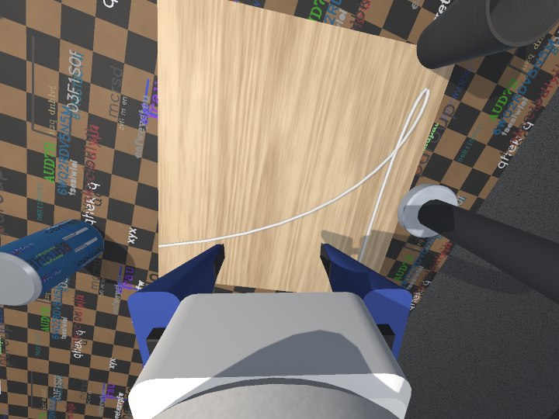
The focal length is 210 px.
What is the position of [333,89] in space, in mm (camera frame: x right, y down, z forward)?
(76, -168, 298)

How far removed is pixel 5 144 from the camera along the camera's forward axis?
0.300 metres

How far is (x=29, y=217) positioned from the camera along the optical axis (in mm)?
334

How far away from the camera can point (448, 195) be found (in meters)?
0.336

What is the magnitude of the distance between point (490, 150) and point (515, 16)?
0.180 meters

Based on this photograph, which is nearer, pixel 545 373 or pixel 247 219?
pixel 247 219

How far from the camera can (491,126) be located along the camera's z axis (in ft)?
1.069

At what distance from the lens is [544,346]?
142.1 centimetres

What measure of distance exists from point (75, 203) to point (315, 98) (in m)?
0.397

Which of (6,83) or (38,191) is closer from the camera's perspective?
(6,83)

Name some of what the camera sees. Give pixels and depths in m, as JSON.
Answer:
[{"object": "cup", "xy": [477, 33], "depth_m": 0.203}, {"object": "can", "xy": [46, 260], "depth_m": 0.261}]

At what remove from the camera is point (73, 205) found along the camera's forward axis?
1.086 ft

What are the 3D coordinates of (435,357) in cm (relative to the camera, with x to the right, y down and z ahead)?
(102.9, 97.3, 140.1)

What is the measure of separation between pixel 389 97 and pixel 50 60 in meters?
0.453

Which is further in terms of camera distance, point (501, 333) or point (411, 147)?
point (501, 333)

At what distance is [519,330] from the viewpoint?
1362mm

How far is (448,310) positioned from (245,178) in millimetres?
1573

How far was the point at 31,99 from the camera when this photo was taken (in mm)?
284
